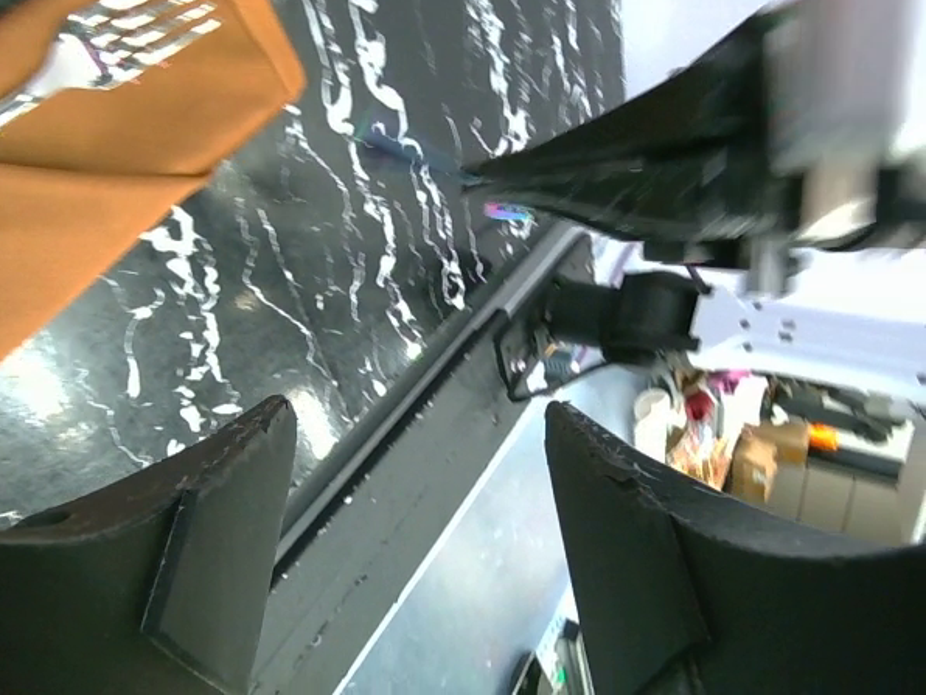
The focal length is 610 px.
[request] I'm aiming for the thin silvery metal utensil: left or right from here?
[reply] left
[request] how much do we shift the wrist sideways to center the fingers on the cloth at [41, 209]
Give it in mm. Count right as positive.
[reply] -138
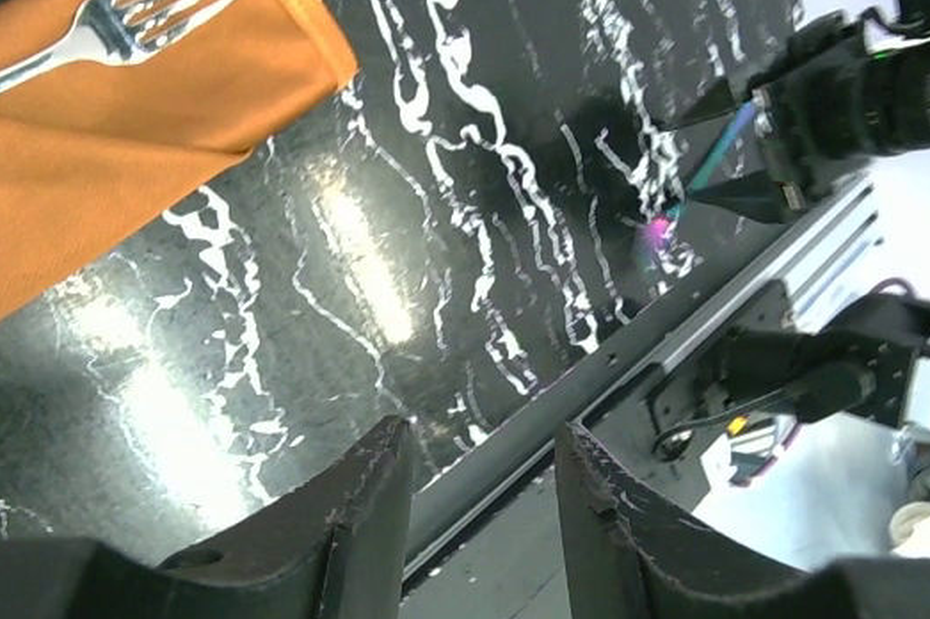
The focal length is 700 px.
[request] I'm aiming for the cloth at [45, 173]: left or right from here?
[reply] left
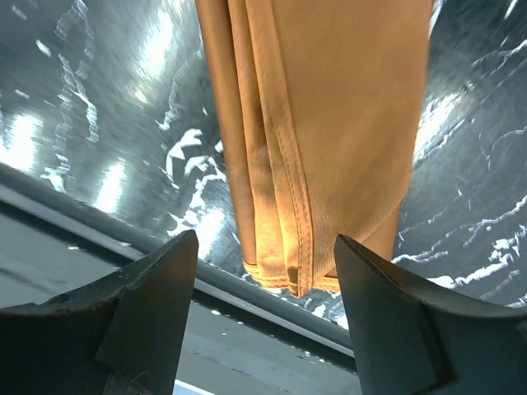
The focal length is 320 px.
[request] I'm aiming for the cloth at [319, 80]: left or right from here?
[reply] right
